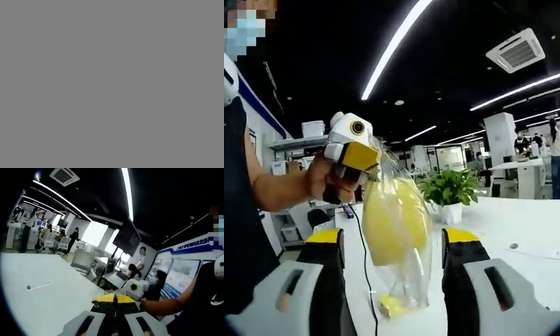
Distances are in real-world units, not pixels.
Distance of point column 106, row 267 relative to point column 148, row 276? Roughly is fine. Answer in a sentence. The real-world distance between point column 148, row 276 and point column 106, row 267 is approximately 11 feet.
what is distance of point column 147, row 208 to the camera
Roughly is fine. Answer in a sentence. From where the picture was taken, point column 147, row 208 is about 6 feet away.
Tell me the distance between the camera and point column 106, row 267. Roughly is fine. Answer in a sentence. Point column 106, row 267 sits 3 feet from the camera.
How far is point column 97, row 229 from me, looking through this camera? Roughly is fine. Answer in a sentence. As far as I can tell, point column 97, row 229 is 17 feet from the camera.
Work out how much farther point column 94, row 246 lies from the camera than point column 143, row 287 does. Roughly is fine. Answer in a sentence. Depth-wise, point column 94, row 246 exceeds point column 143, row 287 by 15 feet.
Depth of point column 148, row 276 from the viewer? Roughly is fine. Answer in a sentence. The range from the camera to point column 148, row 276 is 11 feet.
